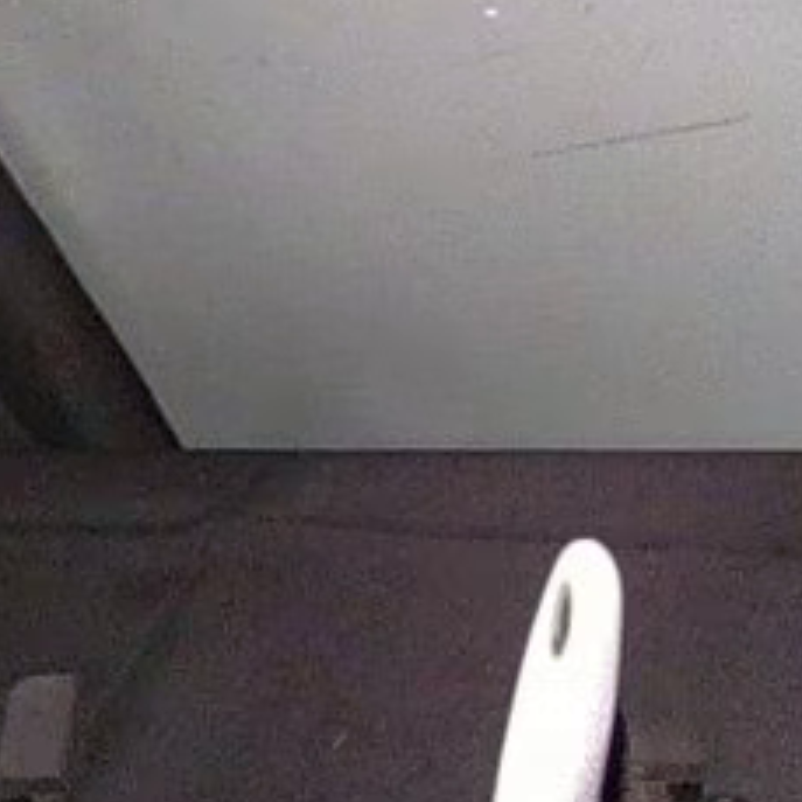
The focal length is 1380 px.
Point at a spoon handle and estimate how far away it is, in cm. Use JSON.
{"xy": [551, 761], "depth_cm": 17.8}
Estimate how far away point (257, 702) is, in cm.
44.0
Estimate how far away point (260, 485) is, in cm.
53.6
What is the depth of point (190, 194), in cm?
94.6
